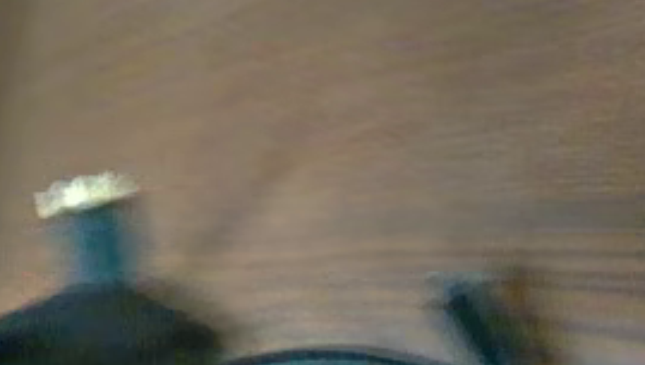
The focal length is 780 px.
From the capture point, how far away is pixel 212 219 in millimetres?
362

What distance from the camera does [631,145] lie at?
21.2cm

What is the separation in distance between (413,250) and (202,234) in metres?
0.14

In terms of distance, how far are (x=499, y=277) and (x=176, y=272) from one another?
19.1 cm

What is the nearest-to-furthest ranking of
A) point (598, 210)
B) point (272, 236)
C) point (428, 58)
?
point (598, 210) → point (428, 58) → point (272, 236)

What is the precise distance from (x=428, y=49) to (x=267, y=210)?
0.10m

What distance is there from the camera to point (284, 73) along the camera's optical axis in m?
0.33

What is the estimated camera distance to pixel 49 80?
0.55 meters

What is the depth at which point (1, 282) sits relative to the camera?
583 mm

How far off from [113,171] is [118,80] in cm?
5.6

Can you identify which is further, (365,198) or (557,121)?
(365,198)

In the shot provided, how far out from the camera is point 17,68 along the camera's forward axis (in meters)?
0.60

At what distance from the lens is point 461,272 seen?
250mm

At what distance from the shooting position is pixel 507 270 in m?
0.24

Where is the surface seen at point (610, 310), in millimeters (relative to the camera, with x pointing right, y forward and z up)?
(74, 212, -33)

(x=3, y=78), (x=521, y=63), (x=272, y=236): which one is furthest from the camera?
(x=3, y=78)

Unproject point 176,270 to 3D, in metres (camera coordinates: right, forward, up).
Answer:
(-0.073, 0.383, -0.043)

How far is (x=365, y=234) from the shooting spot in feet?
0.93

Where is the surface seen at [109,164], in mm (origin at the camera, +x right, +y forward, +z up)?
(-128, 454, 11)

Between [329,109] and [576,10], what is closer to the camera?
[576,10]

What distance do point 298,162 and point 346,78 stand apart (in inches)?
1.60

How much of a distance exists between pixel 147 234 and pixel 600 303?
0.839 ft
